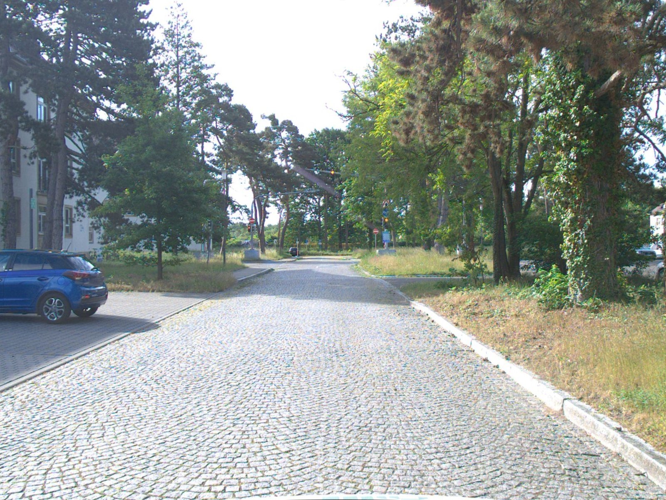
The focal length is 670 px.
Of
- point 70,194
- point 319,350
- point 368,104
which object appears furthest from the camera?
point 70,194

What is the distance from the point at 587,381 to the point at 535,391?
0.74 metres

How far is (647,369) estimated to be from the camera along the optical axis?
6.33 m

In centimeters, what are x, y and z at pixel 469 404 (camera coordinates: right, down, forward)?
(135, 146, 665)

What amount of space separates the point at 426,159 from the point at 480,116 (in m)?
6.15

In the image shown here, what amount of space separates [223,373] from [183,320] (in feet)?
23.9

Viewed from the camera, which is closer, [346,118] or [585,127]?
[585,127]

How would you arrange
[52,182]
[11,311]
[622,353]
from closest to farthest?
[622,353] < [11,311] < [52,182]

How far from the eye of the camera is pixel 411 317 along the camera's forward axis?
14.7 metres

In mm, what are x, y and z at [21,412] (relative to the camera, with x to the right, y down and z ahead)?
(-3096, 1535, 6718)

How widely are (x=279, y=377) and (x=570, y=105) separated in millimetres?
6942

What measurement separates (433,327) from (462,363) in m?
4.13

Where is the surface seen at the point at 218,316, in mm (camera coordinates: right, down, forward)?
(-2650, 1467, 15578)

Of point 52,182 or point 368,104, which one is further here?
point 52,182

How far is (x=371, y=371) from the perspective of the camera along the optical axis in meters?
8.36

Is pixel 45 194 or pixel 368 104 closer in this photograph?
pixel 368 104

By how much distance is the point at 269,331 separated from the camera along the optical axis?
12136 millimetres

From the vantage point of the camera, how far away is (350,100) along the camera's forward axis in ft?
80.7

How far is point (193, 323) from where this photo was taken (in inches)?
563

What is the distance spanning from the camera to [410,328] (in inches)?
505

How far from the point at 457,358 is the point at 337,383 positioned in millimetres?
2530

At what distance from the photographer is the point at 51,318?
14.1 metres

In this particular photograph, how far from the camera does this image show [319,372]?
8180mm
